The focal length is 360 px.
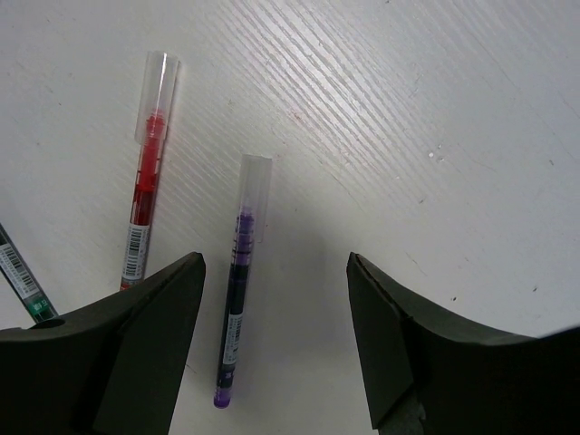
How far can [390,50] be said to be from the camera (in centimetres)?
17.0

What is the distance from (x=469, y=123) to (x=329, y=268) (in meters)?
0.102

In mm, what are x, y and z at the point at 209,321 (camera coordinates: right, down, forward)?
(-45, 54, 196)

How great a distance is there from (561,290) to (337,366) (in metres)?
0.130

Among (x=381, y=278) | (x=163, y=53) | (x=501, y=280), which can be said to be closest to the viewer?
(x=381, y=278)

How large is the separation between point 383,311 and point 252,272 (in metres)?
0.105

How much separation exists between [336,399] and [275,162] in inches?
5.51

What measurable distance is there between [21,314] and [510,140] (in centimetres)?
27.8

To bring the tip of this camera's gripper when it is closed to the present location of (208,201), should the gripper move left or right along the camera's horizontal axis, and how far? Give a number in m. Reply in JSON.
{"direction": "left", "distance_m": 0.036}

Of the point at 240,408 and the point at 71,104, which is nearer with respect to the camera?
the point at 71,104

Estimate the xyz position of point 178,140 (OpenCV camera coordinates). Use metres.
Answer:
(-0.056, -0.041, 0.178)

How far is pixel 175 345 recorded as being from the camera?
0.377 ft

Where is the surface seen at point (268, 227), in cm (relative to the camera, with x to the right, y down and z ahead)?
(-1.1, 0.2, 18.6)

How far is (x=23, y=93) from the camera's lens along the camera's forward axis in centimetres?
17.4

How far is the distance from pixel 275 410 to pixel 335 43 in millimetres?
202

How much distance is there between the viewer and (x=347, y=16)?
167 millimetres

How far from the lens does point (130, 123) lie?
17.7 cm

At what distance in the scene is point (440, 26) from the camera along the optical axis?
16.8 centimetres

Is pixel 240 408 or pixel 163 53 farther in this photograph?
pixel 240 408

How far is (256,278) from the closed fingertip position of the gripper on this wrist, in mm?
46

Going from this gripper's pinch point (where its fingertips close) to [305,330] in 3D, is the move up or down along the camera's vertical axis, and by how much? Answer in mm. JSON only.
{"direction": "down", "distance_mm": 43}

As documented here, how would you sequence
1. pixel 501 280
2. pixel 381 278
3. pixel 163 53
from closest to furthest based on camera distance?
pixel 381 278, pixel 163 53, pixel 501 280

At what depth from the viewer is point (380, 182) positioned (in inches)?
7.17

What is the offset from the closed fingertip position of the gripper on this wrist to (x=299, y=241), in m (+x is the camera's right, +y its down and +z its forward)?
(0.011, -0.007, 0.038)

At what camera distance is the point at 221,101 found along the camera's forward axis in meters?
0.175

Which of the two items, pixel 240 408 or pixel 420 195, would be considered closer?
pixel 420 195

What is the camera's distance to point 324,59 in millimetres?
171
